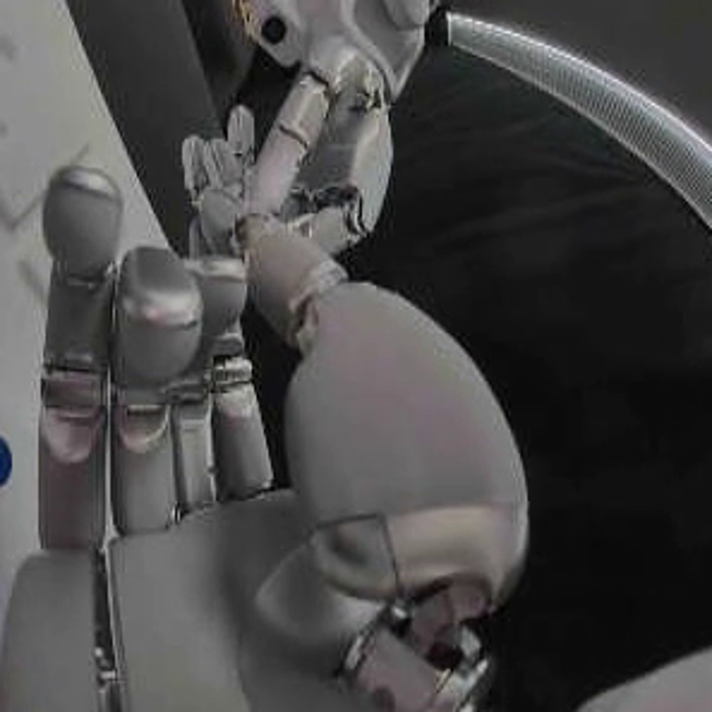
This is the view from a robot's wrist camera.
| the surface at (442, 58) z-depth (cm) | 189.7 |
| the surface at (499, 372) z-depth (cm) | 76.9 |
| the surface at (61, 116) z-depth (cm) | 14.3 |
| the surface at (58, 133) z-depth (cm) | 14.2 |
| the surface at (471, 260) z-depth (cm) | 95.3 |
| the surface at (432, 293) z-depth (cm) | 91.1 |
